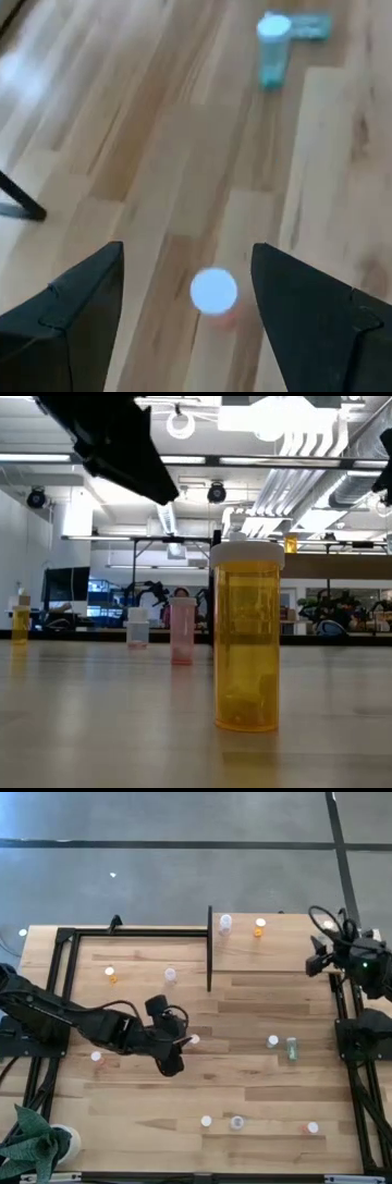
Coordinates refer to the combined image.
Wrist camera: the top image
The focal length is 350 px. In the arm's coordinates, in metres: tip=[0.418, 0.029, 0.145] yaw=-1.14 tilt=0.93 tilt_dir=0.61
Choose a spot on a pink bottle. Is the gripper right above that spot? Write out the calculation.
Pink bottle: pixel (214, 294)
Going straight down, the gripper lands at: (233, 346)
Gap right in the image ≈ -0.004 m
Gap up in the image ≈ 0.017 m
Image right, in the arm's axes = (cos(yaw), sin(yaw)) = (cos(-1.14), sin(-1.14)) = (0.418, -0.909)
Image up, in the arm's axes = (-sin(yaw), cos(yaw)) = (0.909, 0.418)
Move = gap right * image right + gap up * image up = -0.004 * (0.418, -0.909) + 0.017 * (0.909, 0.418) = (0.014, 0.011) m
Target = tip + move = (0.418, 0.029) + (0.014, 0.011) = (0.432, 0.040) m
Length of the move = sqrt(0.014^2 + 0.011^2) = 0.018 m
Lined up (within 0.02 m)? 0.018 < 0.02, so yes
